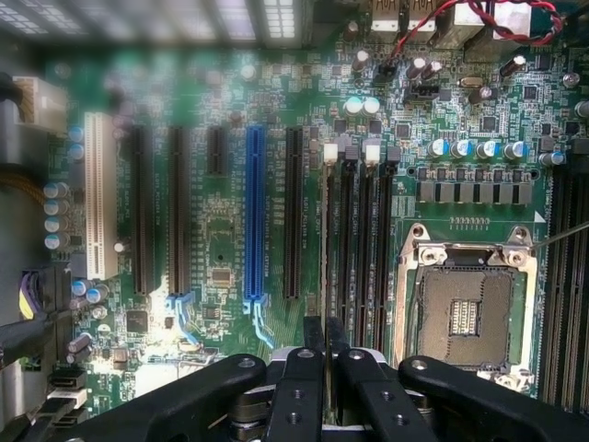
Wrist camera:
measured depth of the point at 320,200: 19.4 centimetres
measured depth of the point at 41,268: 18.1 centimetres
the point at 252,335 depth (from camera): 20.1 centimetres
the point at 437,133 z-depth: 19.2 centimetres
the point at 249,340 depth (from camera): 20.1 centimetres
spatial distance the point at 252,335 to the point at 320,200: 8.4 centimetres
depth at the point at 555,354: 19.8 centimetres
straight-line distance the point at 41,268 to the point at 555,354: 27.7 centimetres
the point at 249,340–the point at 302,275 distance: 4.7 centimetres
